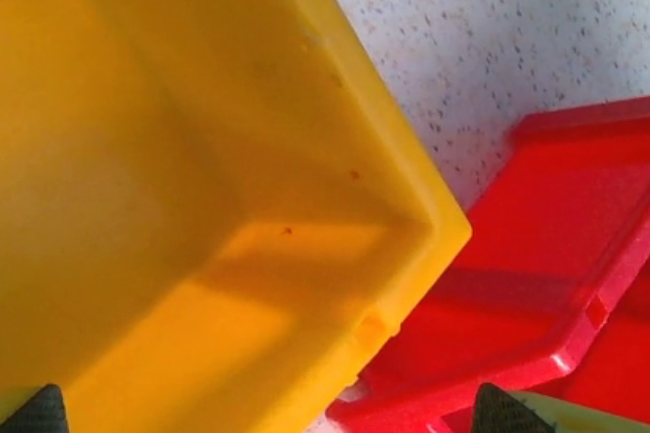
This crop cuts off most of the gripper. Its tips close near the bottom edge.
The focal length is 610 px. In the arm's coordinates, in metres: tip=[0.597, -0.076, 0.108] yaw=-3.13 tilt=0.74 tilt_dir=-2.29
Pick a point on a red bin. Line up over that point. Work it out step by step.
Red bin: at (616, 236)
Spot straight below the gripper: (106, 333)
Offset right in the image ≈ 0.118 m
Offset up in the image ≈ 0.027 m
Image right, in the arm's axes = (cos(yaw), sin(yaw)) = (cos(-3.13), sin(-3.13)) = (-1.000, -0.012)
Image up, in the arm's axes = (-sin(yaw), cos(yaw)) = (0.012, -1.000)
Move = offset right × image right + offset up × image up = 0.118 × (-1.000, -0.012) + 0.027 × (0.012, -1.000) = (-0.118, -0.028) m
Goal = tip + move = (0.597, -0.076) + (-0.118, -0.028) = (0.479, -0.104) m
Distance to move = √((-0.118)² + (-0.028)²) = 0.121 m
Lined up already (within 0.02 m)? 0.121 ≥ 0.02, so no
